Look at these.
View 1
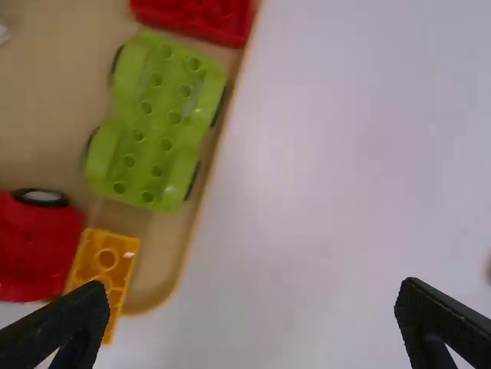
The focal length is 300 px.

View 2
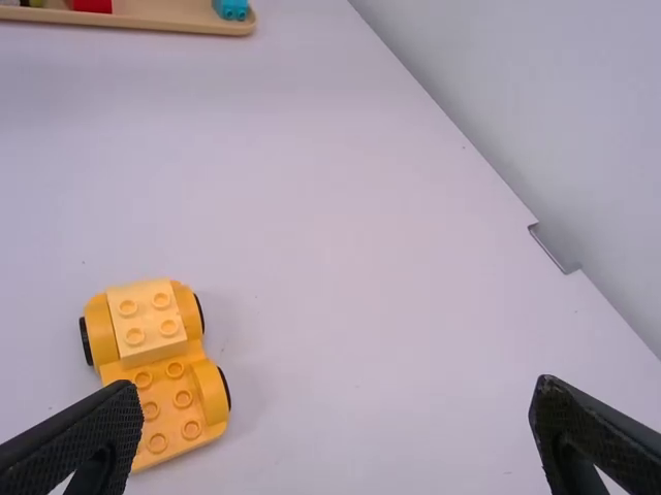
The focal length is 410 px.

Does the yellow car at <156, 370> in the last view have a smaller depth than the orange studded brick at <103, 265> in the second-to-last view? no
